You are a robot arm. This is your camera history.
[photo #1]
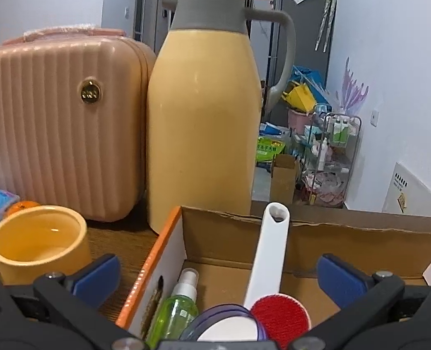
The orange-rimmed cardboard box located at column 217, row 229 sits 12.6 inches from the camera.
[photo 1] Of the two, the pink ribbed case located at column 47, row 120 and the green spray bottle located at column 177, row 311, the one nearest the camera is the green spray bottle.
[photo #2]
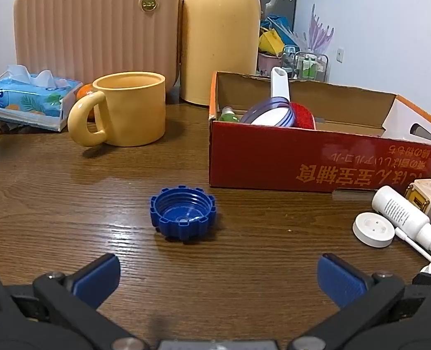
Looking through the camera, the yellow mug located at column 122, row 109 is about 13.7 inches away.
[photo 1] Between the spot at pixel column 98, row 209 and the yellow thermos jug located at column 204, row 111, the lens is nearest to the yellow thermos jug located at column 204, row 111.
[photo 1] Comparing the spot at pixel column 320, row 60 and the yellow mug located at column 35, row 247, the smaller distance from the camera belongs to the yellow mug located at column 35, row 247.
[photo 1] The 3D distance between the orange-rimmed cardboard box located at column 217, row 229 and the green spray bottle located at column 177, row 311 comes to 4.3 inches.
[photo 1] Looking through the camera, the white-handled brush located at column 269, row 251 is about 10.2 inches away.
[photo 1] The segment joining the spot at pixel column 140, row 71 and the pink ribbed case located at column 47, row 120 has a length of 4.9 inches.
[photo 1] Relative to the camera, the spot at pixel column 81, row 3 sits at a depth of 84.2 inches.
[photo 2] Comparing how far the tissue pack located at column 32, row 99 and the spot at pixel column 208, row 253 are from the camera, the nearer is the spot at pixel column 208, row 253.
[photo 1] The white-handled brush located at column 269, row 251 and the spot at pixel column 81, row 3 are 105.6 inches apart.
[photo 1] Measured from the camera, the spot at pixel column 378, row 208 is 56.9 inches away.
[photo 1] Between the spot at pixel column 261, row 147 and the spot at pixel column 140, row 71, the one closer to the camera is the spot at pixel column 140, row 71.
